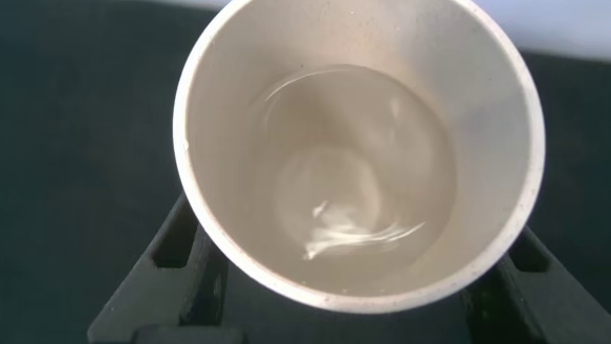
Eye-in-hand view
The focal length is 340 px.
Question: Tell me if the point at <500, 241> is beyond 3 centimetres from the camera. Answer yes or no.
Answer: yes

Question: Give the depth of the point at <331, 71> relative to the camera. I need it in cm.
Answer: The depth is 12.1 centimetres.

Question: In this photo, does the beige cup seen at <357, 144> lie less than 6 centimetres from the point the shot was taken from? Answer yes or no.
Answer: no

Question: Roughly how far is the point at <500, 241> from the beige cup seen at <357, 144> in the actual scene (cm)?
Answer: About 6.8 centimetres apart.

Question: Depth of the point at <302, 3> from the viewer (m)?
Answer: Maybe 0.096 metres.

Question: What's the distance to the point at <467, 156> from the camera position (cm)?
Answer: 10.0 centimetres.

